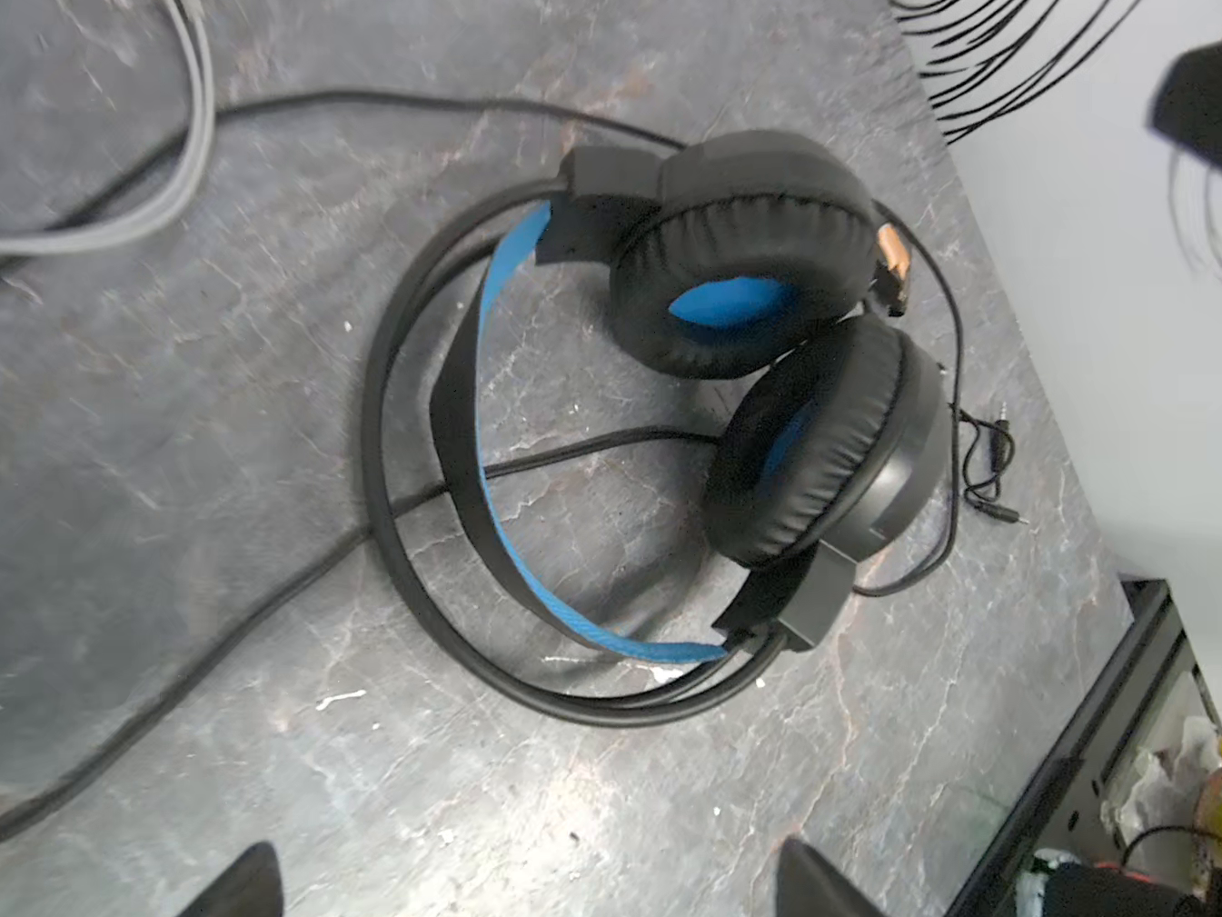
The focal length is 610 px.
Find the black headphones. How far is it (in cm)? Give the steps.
Location: (734, 233)
Edges: (530, 608), (859, 181)
Apparent size = √((859 - 530)² + (608 - 181)²) = 539 px
Physical size ≈ 17.5 cm
Distance from the camera = focal length × physical size / apparent size = 610 × 17.5 / 539 = 19.8 cm
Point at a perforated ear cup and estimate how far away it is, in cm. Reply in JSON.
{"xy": [801, 433], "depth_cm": 22.0}
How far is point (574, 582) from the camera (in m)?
0.248
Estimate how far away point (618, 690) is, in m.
0.249
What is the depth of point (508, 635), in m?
0.231
